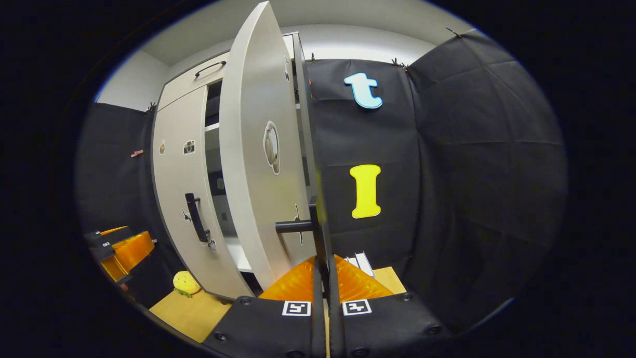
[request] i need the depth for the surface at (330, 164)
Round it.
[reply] About 75 centimetres from the camera.
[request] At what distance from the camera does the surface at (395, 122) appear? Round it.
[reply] Somewhere near 75 centimetres.
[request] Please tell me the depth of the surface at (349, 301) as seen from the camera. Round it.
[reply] Estimated at 6 centimetres.
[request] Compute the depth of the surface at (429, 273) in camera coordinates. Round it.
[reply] 62 centimetres from the camera.
